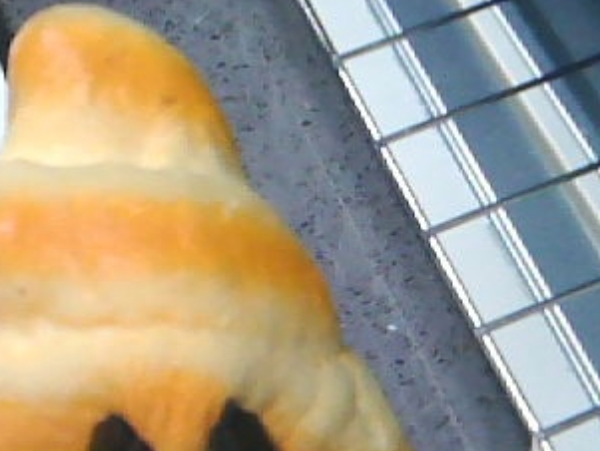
Of the bread at pixel <138, 288> and the spot at <236, 40>, the one in front from the camera's view is the bread at pixel <138, 288>.
The spot at <224, 66> has a depth from the camera of thirty-one centimetres.
The depth of the spot at <401, 18> is twenty-seven centimetres.
